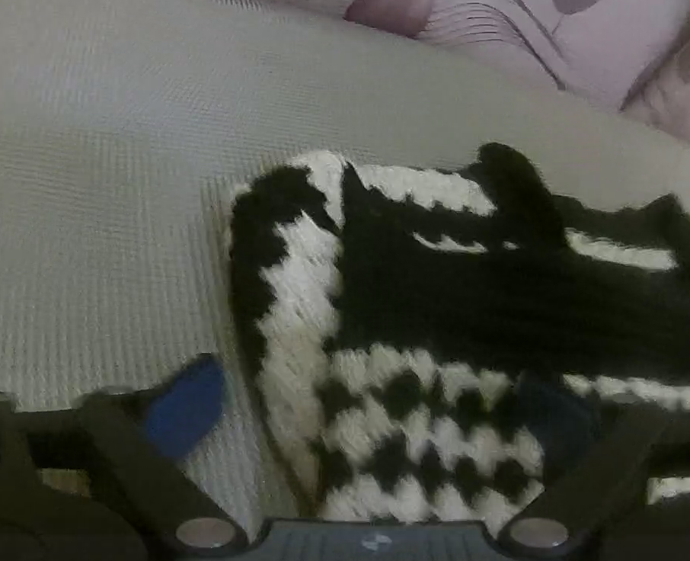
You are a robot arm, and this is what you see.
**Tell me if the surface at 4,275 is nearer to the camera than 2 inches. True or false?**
False.

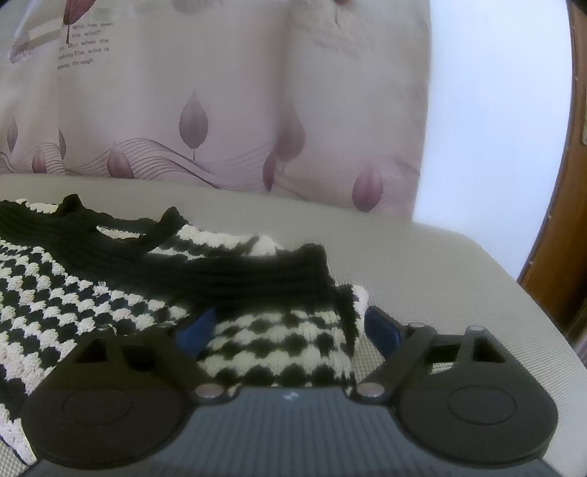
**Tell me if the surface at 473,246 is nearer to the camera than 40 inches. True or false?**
True.

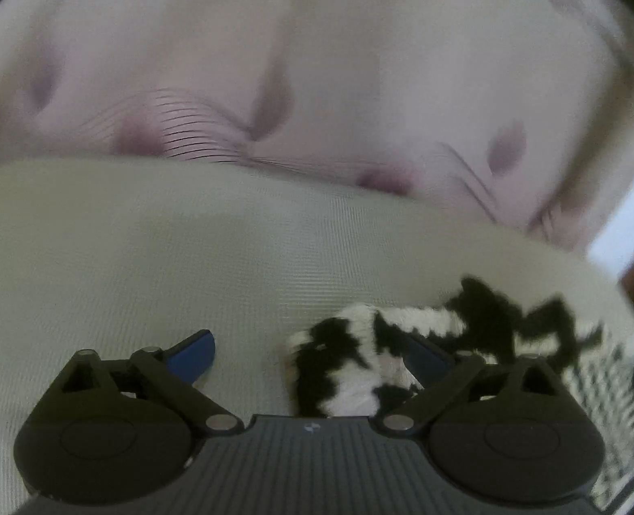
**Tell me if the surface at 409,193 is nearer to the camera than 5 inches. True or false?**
False.

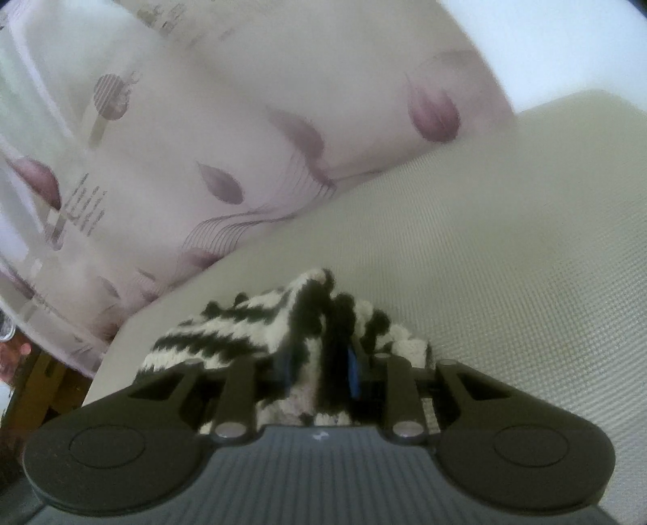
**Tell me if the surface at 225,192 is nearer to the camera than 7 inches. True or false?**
False.

